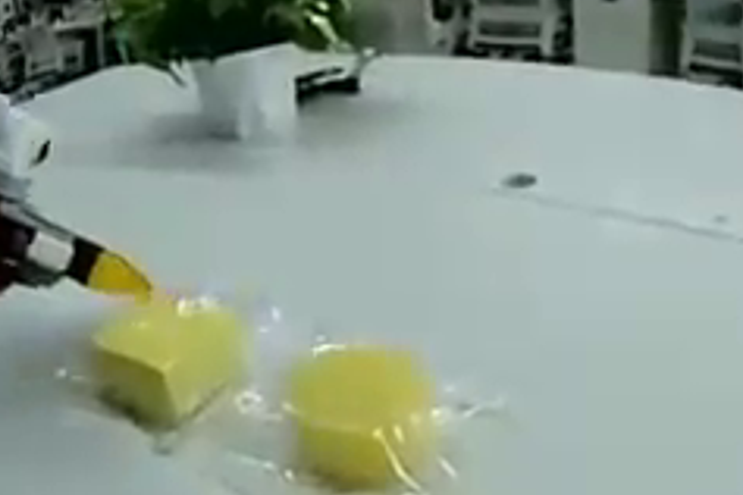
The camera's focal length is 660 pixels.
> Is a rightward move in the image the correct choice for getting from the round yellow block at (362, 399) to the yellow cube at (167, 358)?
no
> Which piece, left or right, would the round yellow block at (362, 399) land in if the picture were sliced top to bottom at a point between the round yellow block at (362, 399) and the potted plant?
right
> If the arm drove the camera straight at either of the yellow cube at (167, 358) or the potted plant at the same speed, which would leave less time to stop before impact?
the yellow cube
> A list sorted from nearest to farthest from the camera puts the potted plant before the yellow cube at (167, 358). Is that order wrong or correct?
wrong
